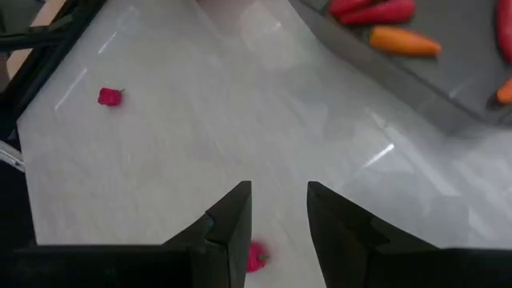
how far left right up down to get on the red pepper located at [394, 15]
=> Right: 10.2 cm / up: 8.1 cm.
how far left right up down to get on the slim orange pepper located at [395, 40]
=> Right: 10.0 cm / up: 6.2 cm.
How far forward is the red pepper located at [394, 15], measured from the fingertips along where the gripper points?
=> 14.1 cm.
Moving forward 20 cm along where it's aimed, does the hand stay short of the slim orange pepper located at [395, 40]? (yes/no)
=> No.
